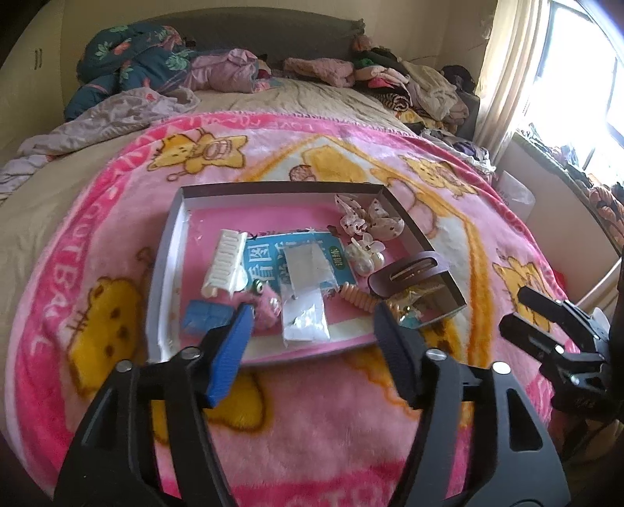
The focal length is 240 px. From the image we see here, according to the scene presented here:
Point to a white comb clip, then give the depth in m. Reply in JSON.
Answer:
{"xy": [227, 260], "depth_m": 0.205}

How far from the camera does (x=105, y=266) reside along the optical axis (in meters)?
0.210

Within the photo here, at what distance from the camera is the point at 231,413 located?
15.3cm

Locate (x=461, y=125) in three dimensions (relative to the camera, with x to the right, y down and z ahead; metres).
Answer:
(1.163, -0.956, 1.423)

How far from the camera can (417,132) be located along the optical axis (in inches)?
55.62

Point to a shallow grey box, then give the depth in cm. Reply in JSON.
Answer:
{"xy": [272, 187], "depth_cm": 31.6}

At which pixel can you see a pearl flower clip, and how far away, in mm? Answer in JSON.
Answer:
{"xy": [364, 253], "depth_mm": 258}

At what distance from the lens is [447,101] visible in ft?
4.239

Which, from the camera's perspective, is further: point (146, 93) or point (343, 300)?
point (146, 93)

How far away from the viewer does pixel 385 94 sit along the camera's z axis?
1.316 meters

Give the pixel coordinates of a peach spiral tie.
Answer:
[358, 298]

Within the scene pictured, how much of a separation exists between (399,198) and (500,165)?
162.2cm

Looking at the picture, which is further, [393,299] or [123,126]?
[123,126]

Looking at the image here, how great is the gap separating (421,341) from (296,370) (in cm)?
13.8

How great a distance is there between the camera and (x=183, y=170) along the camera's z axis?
36.5cm

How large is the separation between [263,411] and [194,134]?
549 mm

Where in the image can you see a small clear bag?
(304, 315)

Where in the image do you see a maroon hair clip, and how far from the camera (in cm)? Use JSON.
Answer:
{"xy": [410, 270], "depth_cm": 23.9}

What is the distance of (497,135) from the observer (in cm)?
120.7

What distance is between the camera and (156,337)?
0.155 metres

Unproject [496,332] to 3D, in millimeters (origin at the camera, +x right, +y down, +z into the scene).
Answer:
(252, 114, 240)

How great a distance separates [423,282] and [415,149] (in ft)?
1.863

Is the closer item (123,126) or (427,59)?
(123,126)
